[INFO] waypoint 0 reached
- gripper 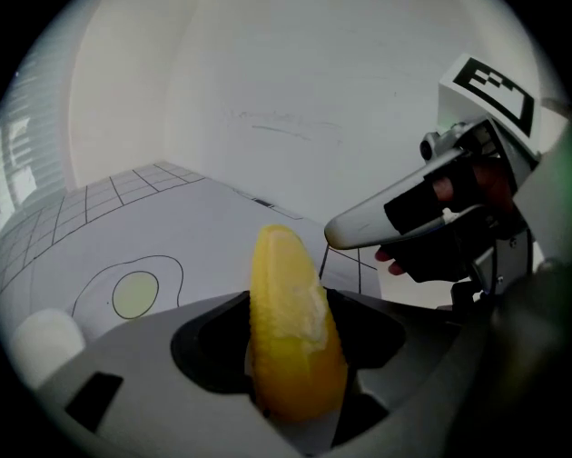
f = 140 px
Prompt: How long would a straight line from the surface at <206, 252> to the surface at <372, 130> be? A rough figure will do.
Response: They're about 0.26 m apart.

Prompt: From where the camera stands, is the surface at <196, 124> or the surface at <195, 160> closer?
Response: The surface at <196, 124> is closer to the camera.

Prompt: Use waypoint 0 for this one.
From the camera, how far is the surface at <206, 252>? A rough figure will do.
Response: Roughly 0.13 m from the viewpoint.

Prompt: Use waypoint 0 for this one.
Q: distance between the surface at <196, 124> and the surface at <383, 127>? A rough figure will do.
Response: Looks like 0.37 m.

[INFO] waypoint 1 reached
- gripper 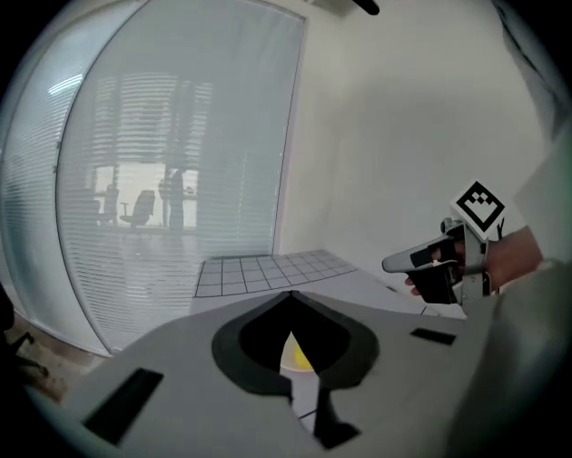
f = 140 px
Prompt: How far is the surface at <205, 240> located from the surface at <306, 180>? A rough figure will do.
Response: About 0.49 m, straight-line.

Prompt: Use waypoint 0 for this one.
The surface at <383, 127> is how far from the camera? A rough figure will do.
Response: Depth: 0.14 m.

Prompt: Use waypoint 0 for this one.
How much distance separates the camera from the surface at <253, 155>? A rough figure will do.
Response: It's 0.22 m away.

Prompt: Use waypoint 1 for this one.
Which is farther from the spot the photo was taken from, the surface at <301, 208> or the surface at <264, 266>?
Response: It would be the surface at <301, 208>.

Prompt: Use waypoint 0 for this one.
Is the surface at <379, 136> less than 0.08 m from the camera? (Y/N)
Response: N

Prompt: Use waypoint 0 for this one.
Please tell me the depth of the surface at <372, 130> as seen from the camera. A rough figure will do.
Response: 0.15 m, roughly.

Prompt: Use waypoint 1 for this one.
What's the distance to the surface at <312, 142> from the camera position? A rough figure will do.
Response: Its depth is about 0.56 m.

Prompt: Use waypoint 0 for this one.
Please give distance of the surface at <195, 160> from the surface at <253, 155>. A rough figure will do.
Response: They're about 0.17 m apart.

